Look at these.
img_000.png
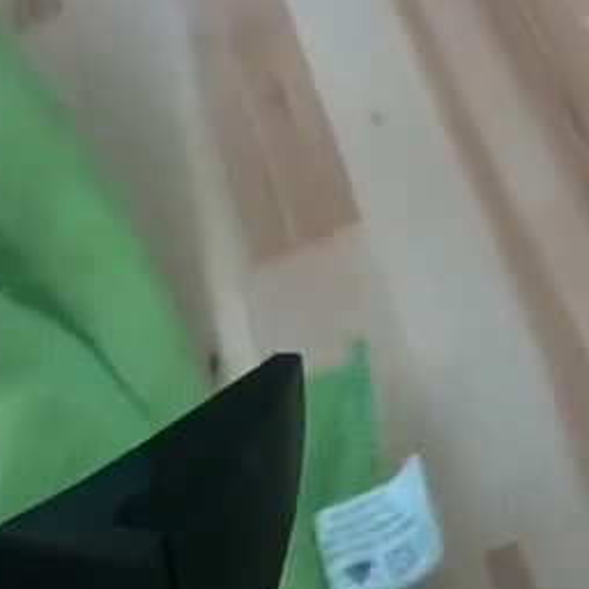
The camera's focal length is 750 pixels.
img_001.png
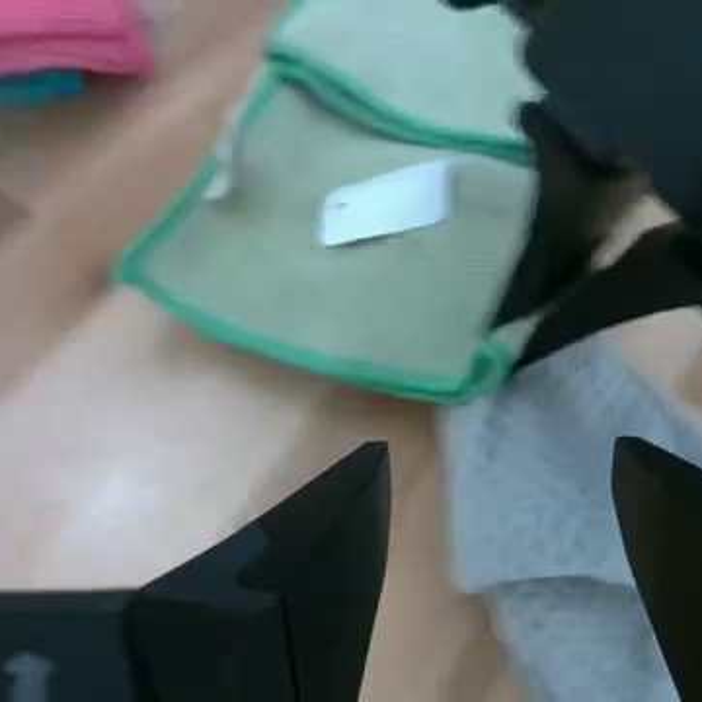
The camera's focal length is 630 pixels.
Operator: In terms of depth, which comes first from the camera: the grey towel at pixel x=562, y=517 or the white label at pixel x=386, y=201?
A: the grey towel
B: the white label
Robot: A
